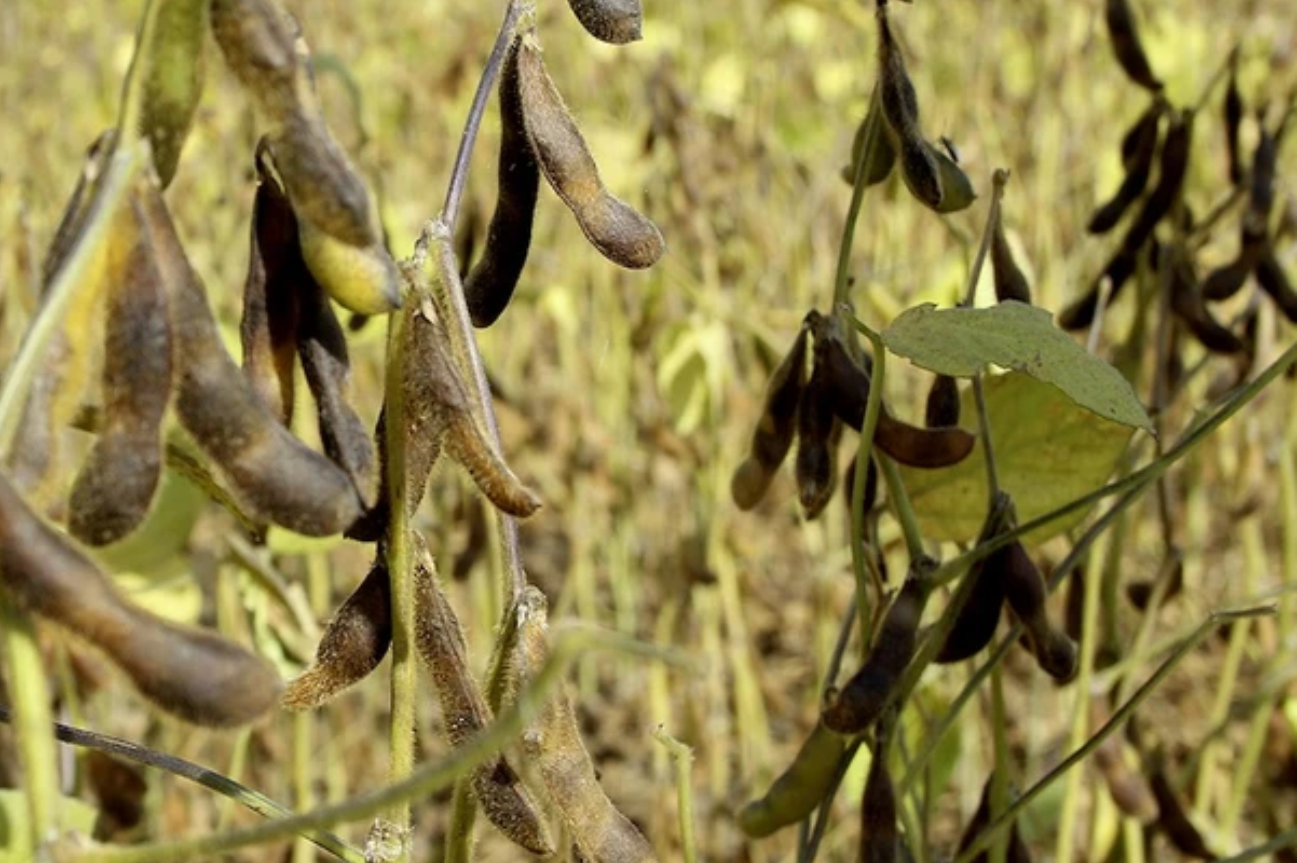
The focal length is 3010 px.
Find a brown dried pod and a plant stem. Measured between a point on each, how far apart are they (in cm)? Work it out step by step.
Brown dried pod: at (240, 408), depth ≈ 36.0 cm
Plant stem: at (3, 710), depth ≈ 37.9 cm
Offset in the image plane ≈ 4.9 cm
Depth offset = 37.9 − 36.0 = 1.9 cm
Total distance = √(offset in the image plane² + depth offset²) = √(4.9² + 1.9²) = 5.3 cm
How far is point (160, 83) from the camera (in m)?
0.337
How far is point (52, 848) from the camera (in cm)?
33.1
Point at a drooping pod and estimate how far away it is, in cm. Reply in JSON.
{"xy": [285, 93], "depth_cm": 34.8}
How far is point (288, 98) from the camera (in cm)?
34.8
